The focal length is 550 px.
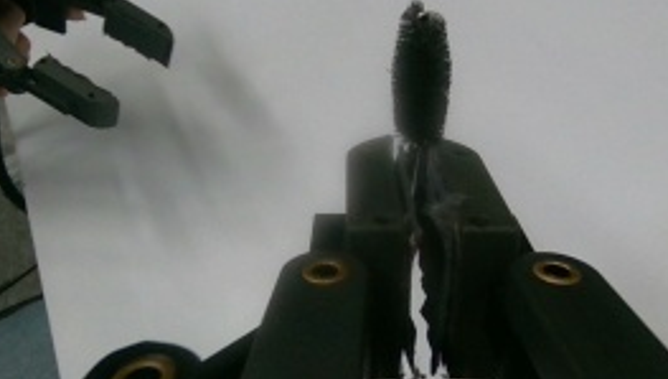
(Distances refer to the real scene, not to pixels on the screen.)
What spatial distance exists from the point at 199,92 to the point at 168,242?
5.01 inches

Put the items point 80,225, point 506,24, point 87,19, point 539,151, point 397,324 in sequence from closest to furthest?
1. point 397,324
2. point 539,151
3. point 80,225
4. point 506,24
5. point 87,19

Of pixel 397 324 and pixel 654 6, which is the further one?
pixel 654 6

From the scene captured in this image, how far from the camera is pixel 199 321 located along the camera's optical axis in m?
0.298

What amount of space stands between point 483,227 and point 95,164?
360mm

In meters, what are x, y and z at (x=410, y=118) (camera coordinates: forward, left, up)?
(0.093, -0.013, 0.012)

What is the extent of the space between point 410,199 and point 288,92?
312 millimetres

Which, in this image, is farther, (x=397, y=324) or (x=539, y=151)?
(x=539, y=151)

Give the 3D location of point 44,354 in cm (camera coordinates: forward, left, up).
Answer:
(39.3, 19.9, -11.4)

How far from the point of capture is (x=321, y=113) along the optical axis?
1.213ft

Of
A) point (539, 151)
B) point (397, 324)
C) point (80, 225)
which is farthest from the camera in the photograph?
point (80, 225)

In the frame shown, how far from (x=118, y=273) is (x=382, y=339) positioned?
0.279 m

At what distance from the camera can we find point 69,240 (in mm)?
349

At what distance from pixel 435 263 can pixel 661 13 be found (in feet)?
1.225

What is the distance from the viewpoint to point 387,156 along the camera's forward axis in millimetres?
103

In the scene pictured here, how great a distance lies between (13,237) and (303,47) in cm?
110.0

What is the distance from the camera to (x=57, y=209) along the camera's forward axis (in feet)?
1.201

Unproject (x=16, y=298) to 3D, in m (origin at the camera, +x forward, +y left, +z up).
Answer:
(1.152, 0.644, -0.221)

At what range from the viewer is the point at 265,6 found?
457 millimetres

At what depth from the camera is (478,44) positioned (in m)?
0.380

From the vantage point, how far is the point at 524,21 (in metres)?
0.385

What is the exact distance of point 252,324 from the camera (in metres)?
0.290

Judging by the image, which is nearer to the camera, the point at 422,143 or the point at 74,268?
the point at 422,143
